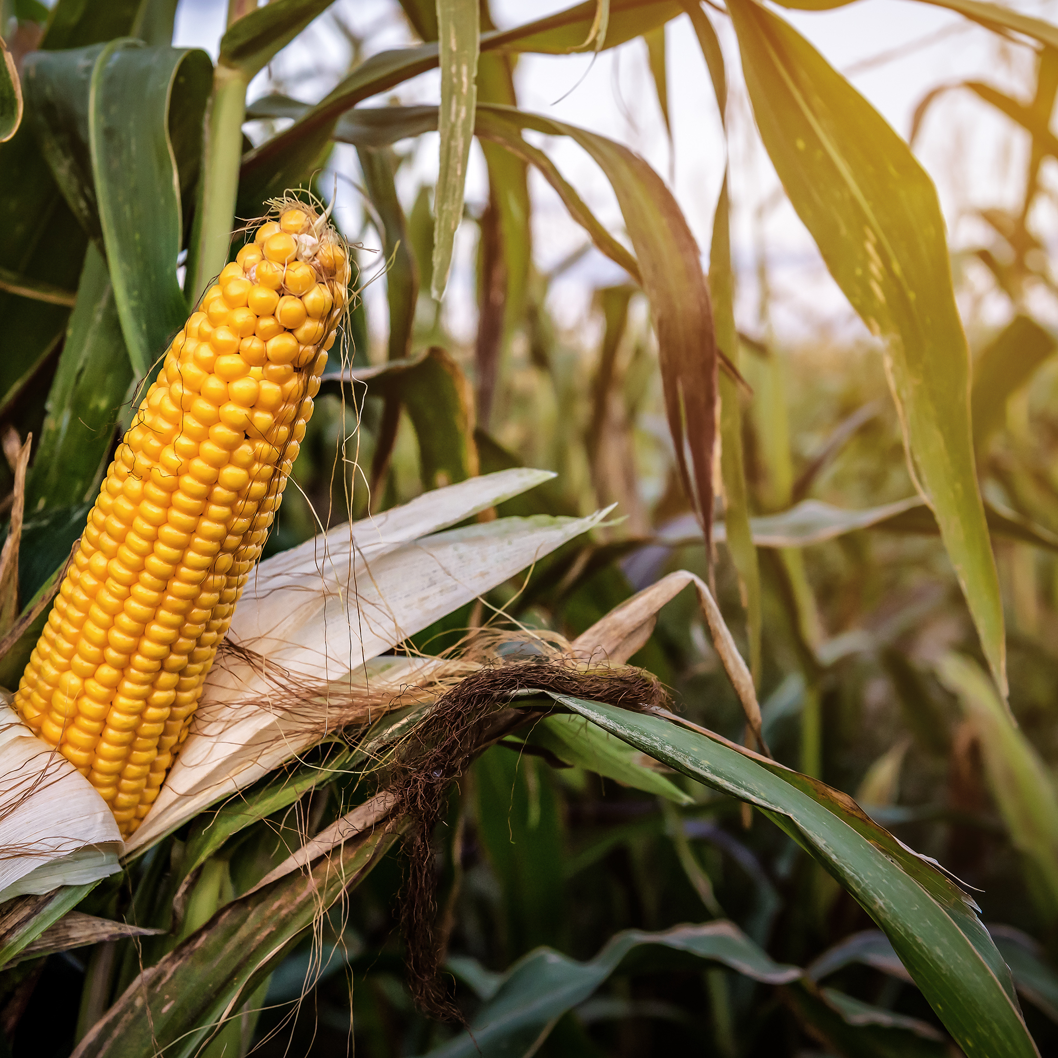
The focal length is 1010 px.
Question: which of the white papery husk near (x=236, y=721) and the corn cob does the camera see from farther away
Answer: The white papery husk.

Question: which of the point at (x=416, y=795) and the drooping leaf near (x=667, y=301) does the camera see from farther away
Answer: The drooping leaf near (x=667, y=301).

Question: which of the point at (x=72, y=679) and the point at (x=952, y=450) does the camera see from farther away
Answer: The point at (x=952, y=450).

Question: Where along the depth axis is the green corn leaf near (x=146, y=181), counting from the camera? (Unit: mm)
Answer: About 334 millimeters.

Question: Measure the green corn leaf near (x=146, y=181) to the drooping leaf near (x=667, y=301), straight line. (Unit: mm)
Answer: About 190 millimeters.

